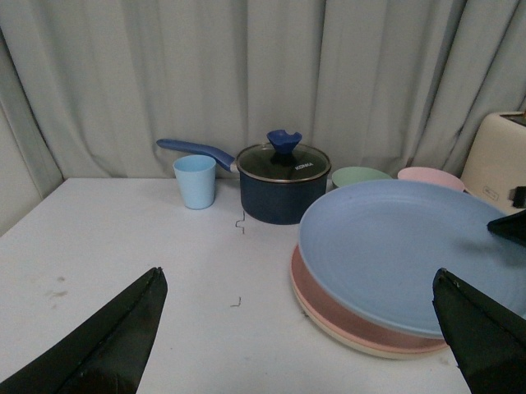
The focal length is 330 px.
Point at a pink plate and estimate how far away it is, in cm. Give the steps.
Position in the image: (362, 336)
Opposite edges: (290, 276), (416, 357)
Apparent size = √((416 - 290)² + (357 - 276)²) = 150 px
True size ≈ 16.2 cm
Depth = focal length · true size / apparent size = 330 · 16.2 / 150 = 35.6 cm
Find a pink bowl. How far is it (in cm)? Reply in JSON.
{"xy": [421, 174], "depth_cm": 67.5}
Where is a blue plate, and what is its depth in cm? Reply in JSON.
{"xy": [376, 238], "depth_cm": 40.6}
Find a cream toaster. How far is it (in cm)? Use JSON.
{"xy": [494, 174], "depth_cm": 59.1}
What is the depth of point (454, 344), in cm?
9.0
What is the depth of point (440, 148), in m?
0.668
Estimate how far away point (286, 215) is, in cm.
56.3
